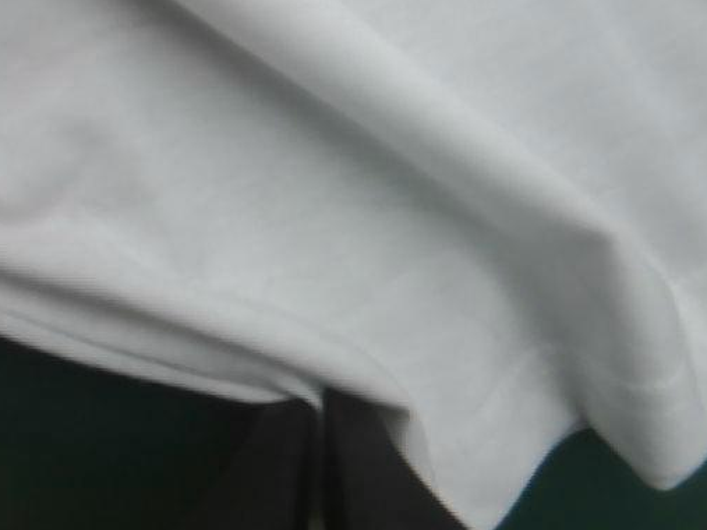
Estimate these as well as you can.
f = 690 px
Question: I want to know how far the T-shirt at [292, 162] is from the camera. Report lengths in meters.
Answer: 0.101 m

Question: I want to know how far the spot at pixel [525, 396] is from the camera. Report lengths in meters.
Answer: 0.130 m

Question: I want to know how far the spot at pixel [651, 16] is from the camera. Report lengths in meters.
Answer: 0.120 m

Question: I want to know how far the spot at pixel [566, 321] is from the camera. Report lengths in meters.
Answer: 0.126 m

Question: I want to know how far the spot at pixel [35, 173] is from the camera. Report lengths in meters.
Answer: 0.087 m

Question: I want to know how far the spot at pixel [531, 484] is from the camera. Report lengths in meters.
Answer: 0.139 m

